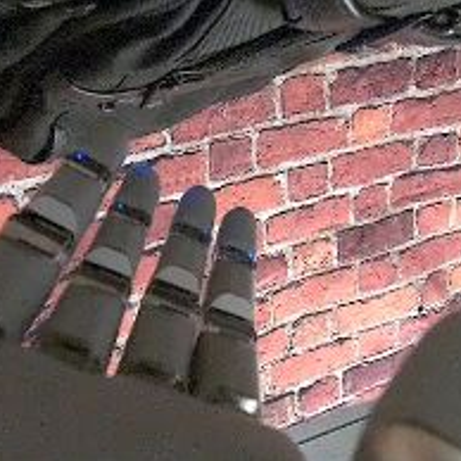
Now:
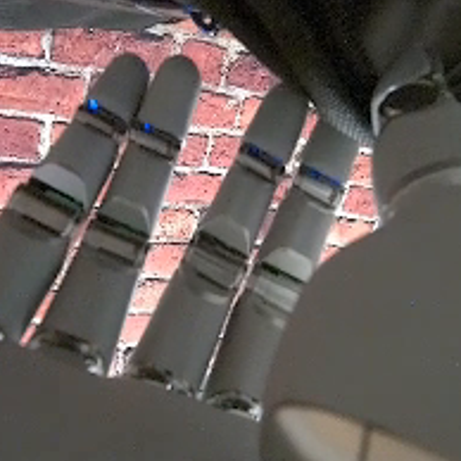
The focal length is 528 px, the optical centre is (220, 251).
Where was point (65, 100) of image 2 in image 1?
[192, 175]
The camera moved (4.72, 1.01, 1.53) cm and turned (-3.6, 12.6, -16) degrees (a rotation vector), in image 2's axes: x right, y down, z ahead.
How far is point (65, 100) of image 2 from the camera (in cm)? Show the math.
Same point in image 1: (192, 175)
Lens distortion: small, but non-square pixels can throw off triangulation
Depth ~ 76.8 cm
